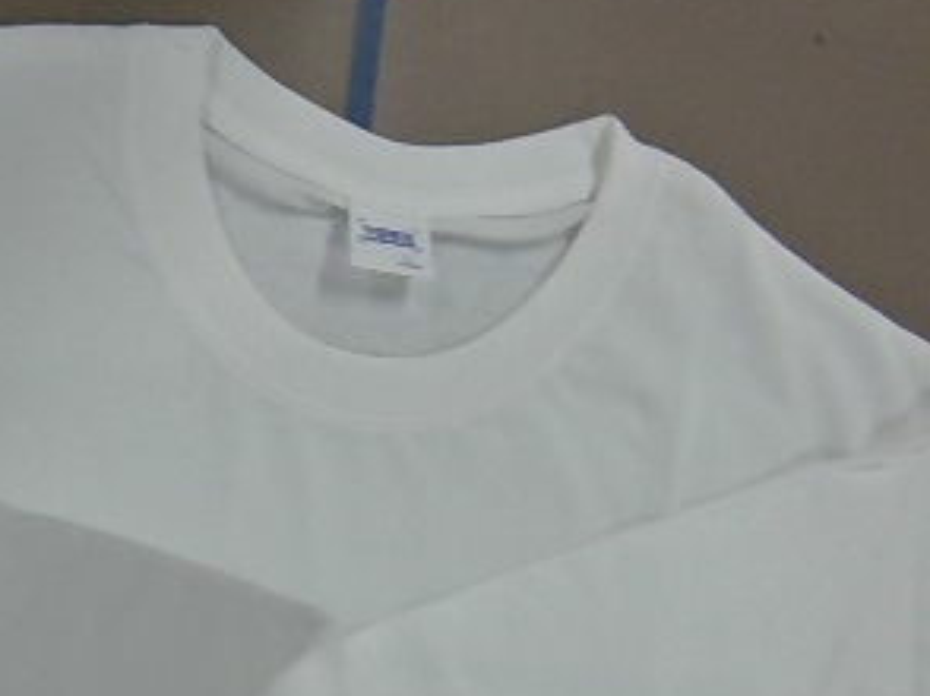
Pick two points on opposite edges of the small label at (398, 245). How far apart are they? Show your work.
Real size ~ 2.8 cm
Endpoints: (349, 237), (427, 250)
Size in the image = sqrt((427 - 349)**2 + (250 - 237)**2) = 79 px
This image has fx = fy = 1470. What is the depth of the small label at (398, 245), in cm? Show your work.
Distance from the camera = focal length * real size / size in the image = 1470 * 2.8 / 79 = 52.1 cm
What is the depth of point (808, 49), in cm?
56.5
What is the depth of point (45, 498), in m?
0.457
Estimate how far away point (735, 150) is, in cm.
55.3
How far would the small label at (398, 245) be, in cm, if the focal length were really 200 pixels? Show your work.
Distance from the camera = focal length * real size / size in the image = 200 * 2.8 / 79 = 7.1 cm
